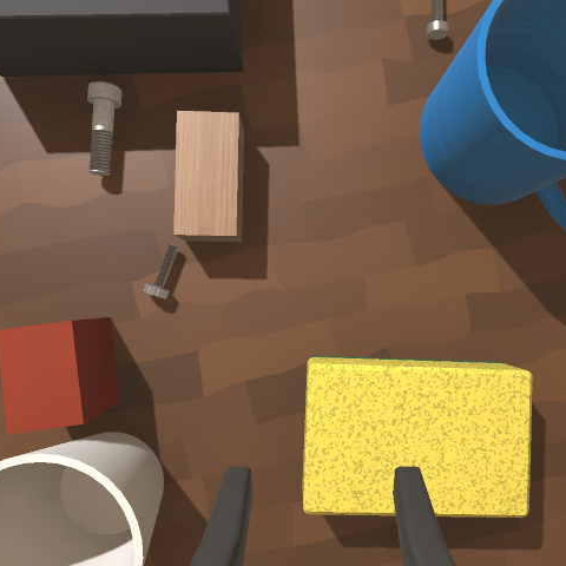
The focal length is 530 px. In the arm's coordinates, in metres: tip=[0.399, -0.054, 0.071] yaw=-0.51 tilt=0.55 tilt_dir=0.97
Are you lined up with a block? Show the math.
Block: at (57, 374)
Where the gripper would land: (309, 395)
Gap right in the image ≈ -0.104 m
Gap up in the image ≈ 0.012 m
Image right, in the arm's axes = (cos(yaw), sin(yaw)) = (cos(-0.51), sin(-0.51)) = (0.873, -0.488)
Image up, in the arm's axes = (-sin(yaw), cos(yaw)) = (0.488, 0.873)
Move = gap right · image right + gap up · image up = -0.104 · (0.873, -0.488) + 0.012 · (0.488, 0.873) = (-0.085, 0.061) m
Goal = tip + move = (0.399, -0.054) + (-0.085, 0.061) = (0.314, 0.007) m
Distance to move = √((-0.085)² + 0.061²) = 0.105 m
Lined up (within 0.02 m)? 0.105 ≥ 0.02, so no
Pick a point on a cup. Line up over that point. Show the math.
Cup: at (59, 506)
Where the gripper would land: (309, 395)
Gap right in the image ≈ -0.120 m
Gap up in the image ≈ -0.057 m
Image right, in the arm's axes = (cos(yaw), sin(yaw)) = (cos(-0.51), sin(-0.51)) = (0.873, -0.488)
Image up, in the arm's axes = (-sin(yaw), cos(yaw)) = (0.488, 0.873)
Move = gap right · image right + gap up · image up = -0.120 · (0.873, -0.488) + (-0.057) · (0.488, 0.873) = (-0.133, 0.009) m
Goal = tip + move = (0.399, -0.054) + (-0.133, 0.009) = (0.266, -0.045) m
Distance to move = √((-0.133)² + 0.009²) = 0.133 m
Lined up to begin with (within 0.02 m)? 0.133 ≥ 0.02, so no
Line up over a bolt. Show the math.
Bolt: at (162, 276)
Where the gripper would land: (309, 395)
Gap right in the image ≈ -0.071 m
Gap up in the image ≈ 0.054 m
Image right, in the arm's axes = (cos(yaw), sin(yaw)) = (cos(-0.51), sin(-0.51)) = (0.873, -0.488)
Image up, in the arm's axes = (-sin(yaw), cos(yaw)) = (0.488, 0.873)
Move = gap right · image right + gap up · image up = -0.071 · (0.873, -0.488) + 0.054 · (0.488, 0.873) = (-0.036, 0.082) m
Goal = tip + move = (0.399, -0.054) + (-0.036, 0.082) = (0.363, 0.028) m
Distance to move = √((-0.036)² + 0.082²) = 0.090 m
Lined up to begin with (within 0.02 m)? 0.090 ≥ 0.02, so no
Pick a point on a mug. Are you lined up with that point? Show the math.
Mug: at (558, 100)
Where the gripper would land: (309, 395)
Gap right in the image ≈ 0.129 m
Gap up in the image ≈ 0.144 m
Image right, in the arm's axes = (cos(yaw), sin(yaw)) = (cos(-0.51), sin(-0.51)) = (0.873, -0.488)
Image up, in the arm's axes = (-sin(yaw), cos(yaw)) = (0.488, 0.873)
Move = gap right · image right + gap up · image up = 0.129 · (0.873, -0.488) + 0.144 · (0.488, 0.873) = (0.183, 0.063) m
Goal = tip + move = (0.399, -0.054) + (0.183, 0.063) = (0.582, 0.009) m
Distance to move = √(0.183² + 0.063²) = 0.194 m
Lined up (within 0.02 m)? 0.194 ≥ 0.02, so no
